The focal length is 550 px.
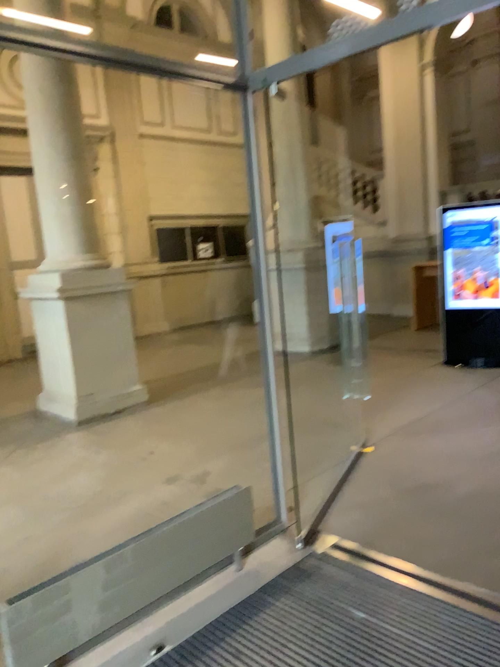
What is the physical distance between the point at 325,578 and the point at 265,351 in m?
1.11

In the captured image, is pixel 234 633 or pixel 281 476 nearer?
pixel 234 633

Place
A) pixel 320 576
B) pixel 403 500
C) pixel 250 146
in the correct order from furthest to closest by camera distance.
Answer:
pixel 403 500 → pixel 250 146 → pixel 320 576

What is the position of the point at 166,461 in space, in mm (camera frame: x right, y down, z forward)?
(-632, 972, 4156)

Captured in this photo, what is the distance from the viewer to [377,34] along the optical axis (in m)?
2.21

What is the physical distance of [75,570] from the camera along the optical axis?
207cm

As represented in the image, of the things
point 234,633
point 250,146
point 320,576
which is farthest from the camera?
point 250,146

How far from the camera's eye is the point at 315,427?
4.62 meters

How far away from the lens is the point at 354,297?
3943 millimetres

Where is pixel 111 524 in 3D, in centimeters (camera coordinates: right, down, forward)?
(-82, 113, 325)

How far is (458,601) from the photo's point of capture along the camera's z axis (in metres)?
2.30

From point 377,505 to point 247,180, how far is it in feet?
6.41

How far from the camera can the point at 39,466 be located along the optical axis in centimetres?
428

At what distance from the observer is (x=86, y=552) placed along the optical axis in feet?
9.77

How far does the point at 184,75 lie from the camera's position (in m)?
2.45

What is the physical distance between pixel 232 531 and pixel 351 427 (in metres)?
2.14

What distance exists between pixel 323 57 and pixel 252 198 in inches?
28.3

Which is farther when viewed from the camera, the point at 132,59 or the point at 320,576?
the point at 320,576

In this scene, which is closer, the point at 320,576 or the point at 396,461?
the point at 320,576

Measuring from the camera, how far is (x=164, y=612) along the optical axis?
7.81 feet

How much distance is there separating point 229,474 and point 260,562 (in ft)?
3.77

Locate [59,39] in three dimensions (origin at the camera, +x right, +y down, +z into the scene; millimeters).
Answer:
(-699, -1069, 2027)

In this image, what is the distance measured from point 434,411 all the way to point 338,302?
4.87ft
